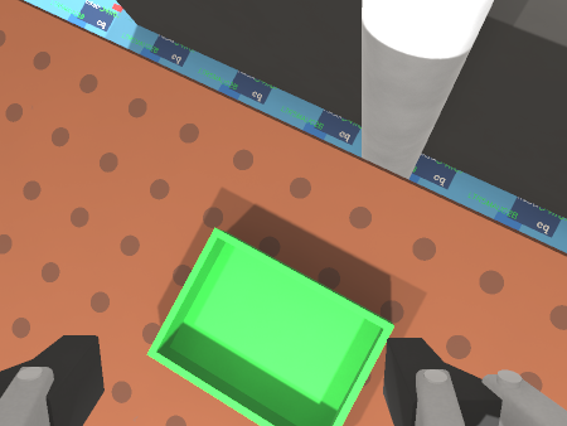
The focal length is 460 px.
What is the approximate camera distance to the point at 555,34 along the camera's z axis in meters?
0.402

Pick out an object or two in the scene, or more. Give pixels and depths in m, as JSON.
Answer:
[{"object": "tray", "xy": [270, 339], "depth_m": 0.225}]

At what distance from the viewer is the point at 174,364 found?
0.706 feet

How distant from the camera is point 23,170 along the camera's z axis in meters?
0.264

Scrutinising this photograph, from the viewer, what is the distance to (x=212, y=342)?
230 millimetres

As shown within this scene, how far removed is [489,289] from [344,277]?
67mm

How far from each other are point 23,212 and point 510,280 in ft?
0.843

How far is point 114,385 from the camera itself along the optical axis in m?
0.238

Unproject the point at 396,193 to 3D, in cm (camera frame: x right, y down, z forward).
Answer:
(5.5, -0.9, 22.8)

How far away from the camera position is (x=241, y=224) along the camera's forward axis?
23.9 cm

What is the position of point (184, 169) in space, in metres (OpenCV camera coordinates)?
(-0.053, -0.023, 0.248)

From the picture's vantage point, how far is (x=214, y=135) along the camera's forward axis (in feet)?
0.814

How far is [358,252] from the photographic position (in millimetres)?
227
